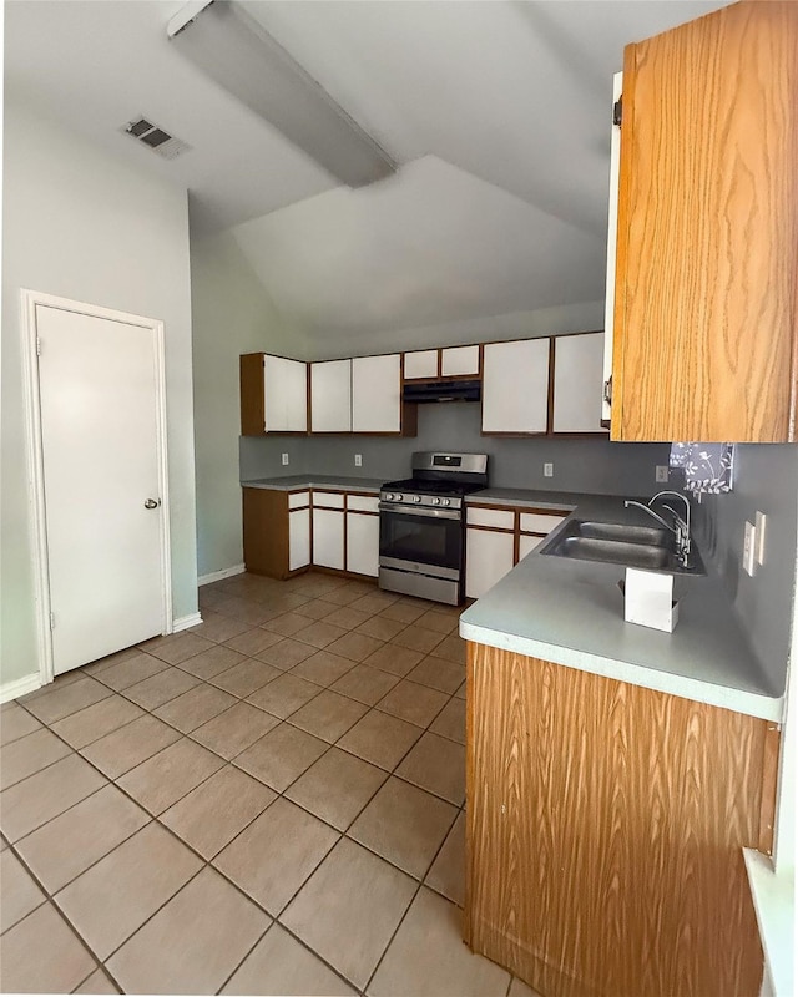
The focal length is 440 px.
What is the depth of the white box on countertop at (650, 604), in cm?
110.1
